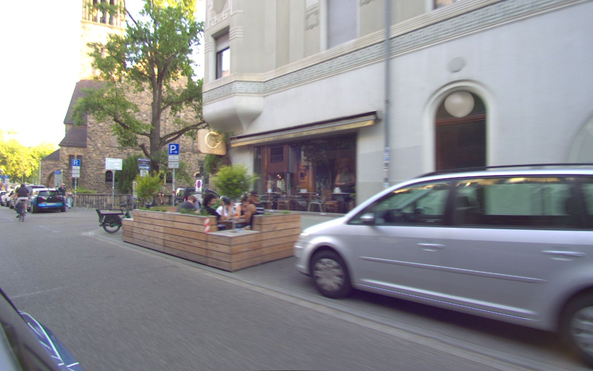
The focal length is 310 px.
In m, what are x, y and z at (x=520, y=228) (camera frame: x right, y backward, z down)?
(2.02, -2.72, 0.38)

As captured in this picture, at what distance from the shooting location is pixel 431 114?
7.20m

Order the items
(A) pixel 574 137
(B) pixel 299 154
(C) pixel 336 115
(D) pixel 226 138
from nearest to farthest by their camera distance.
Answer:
(A) pixel 574 137 < (C) pixel 336 115 < (D) pixel 226 138 < (B) pixel 299 154

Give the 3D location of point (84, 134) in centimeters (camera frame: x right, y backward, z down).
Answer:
(-2865, -4249, -672)

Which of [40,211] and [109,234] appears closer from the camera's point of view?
[109,234]

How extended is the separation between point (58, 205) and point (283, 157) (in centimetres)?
1559

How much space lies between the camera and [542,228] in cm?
263

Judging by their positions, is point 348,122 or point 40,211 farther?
point 40,211

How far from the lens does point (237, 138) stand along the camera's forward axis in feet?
38.3

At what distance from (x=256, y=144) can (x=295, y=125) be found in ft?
6.58

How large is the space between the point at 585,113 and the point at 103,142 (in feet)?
140

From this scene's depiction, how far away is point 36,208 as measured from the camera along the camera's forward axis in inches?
760

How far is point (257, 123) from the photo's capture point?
1101 cm

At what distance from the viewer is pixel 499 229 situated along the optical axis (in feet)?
9.28

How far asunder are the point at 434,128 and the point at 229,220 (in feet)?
17.0

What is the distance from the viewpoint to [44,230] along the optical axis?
444 inches

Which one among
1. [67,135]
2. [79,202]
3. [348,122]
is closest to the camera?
[348,122]

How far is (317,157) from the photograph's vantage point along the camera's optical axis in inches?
683

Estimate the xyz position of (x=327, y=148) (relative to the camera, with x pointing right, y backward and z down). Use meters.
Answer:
(1.82, -15.85, -1.77)

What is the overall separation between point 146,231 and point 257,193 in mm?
3181

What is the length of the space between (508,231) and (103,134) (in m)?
43.1

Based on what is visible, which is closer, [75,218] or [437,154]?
[437,154]

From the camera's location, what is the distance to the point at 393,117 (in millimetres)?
7682
